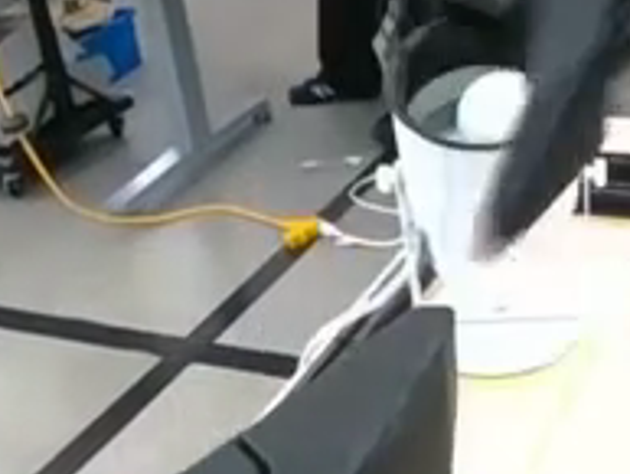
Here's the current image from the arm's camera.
[request] Along the viewing direction, how far away is the point at (171, 377)?
[reply] 2.19 m
[request] Estimate depth: the point at (439, 53).
[reply] 0.59 m
[request] Tell me the distance between the camera and the point at (57, 393).
[reply] 2.22 m
[request] Tell me how far into the scene the point at (73, 269) sits, measured from the camera.
[reply] 2.68 m
[request] Tell me how far into the scene the point at (96, 4) sits, measured from the camera.
[reply] 3.41 m
[request] What's the camera depth reading for the point at (200, 122)?
[reply] 3.15 m
